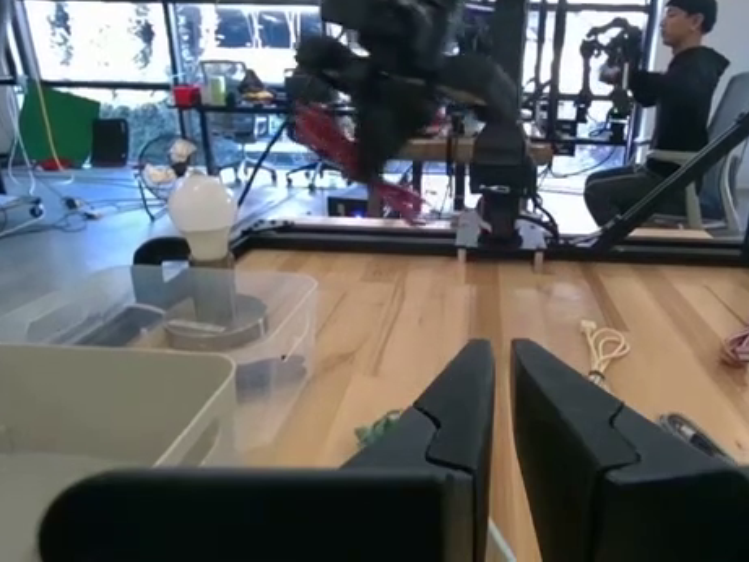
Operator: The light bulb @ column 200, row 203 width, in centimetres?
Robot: about 5.3cm
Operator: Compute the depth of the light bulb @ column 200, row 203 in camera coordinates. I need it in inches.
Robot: about 18.4in
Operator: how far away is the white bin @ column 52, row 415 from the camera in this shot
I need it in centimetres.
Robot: about 31.9cm
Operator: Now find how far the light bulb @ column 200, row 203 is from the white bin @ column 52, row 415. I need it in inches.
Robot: about 8.3in
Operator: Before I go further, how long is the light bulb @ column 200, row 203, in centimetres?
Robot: about 7.6cm
